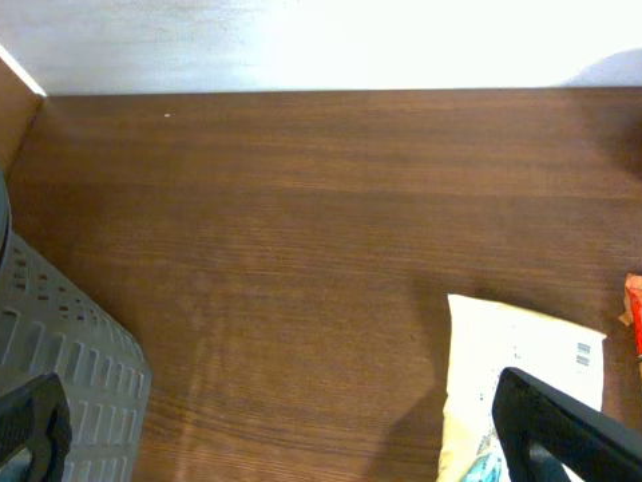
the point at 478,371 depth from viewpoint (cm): 37.6
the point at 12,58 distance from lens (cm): 57.2
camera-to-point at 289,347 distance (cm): 42.7
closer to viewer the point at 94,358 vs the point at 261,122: point at 94,358
